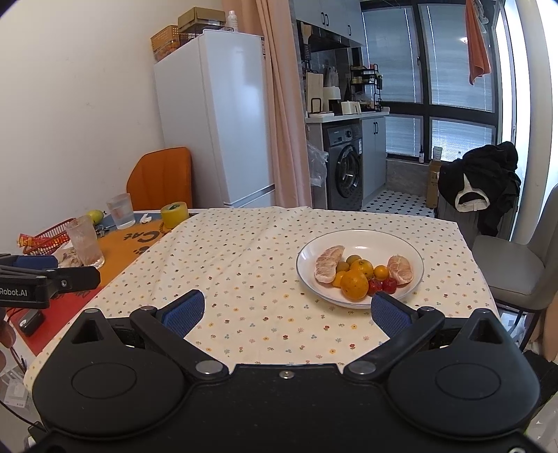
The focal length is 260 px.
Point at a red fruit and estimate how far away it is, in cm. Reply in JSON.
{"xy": [390, 283], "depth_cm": 36.5}
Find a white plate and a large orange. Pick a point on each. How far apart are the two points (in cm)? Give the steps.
White plate: pixel (375, 246), depth ~ 46.7 cm
Large orange: pixel (353, 282), depth ~ 35.6 cm
Gap across the image ~ 8.3 cm
Depth gap = 46.7 - 35.6 = 11.1 cm
Straight-line distance = sqrt(gap across the image**2 + depth gap**2) = sqrt(8.3**2 + 11.1**2) = 13.9 cm
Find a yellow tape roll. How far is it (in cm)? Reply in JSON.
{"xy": [175, 213], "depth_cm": 67.9}
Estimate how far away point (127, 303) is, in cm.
40.3
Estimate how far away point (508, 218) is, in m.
0.946
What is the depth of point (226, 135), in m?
1.118
